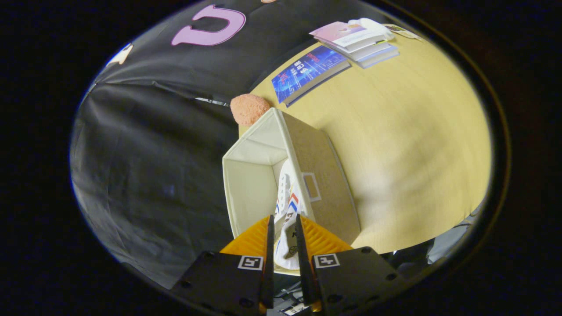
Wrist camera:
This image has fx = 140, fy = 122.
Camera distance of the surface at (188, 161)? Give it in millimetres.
549 millimetres
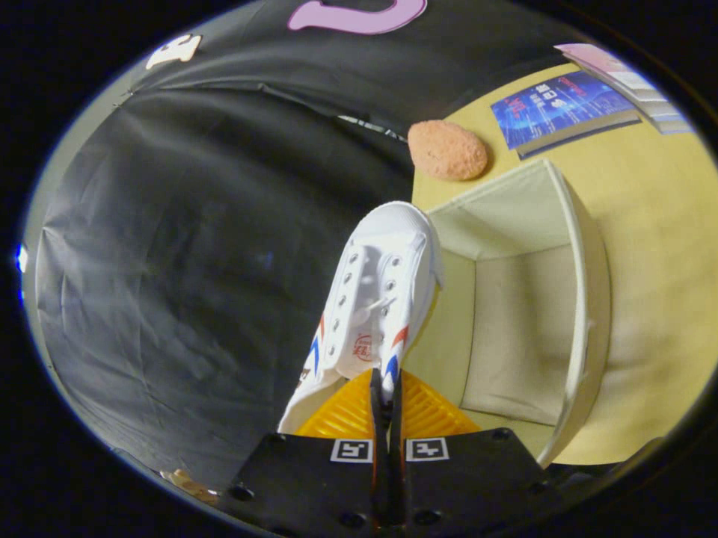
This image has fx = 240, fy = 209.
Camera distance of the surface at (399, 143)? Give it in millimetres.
709 millimetres
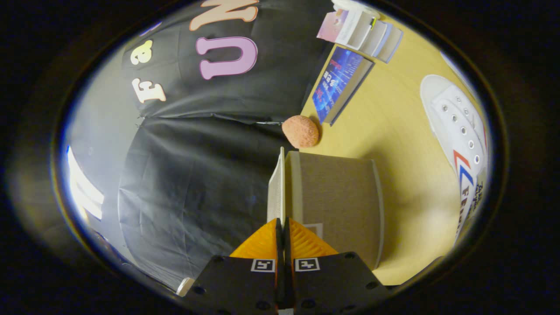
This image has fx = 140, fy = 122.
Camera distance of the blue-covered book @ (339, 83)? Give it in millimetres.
306 millimetres
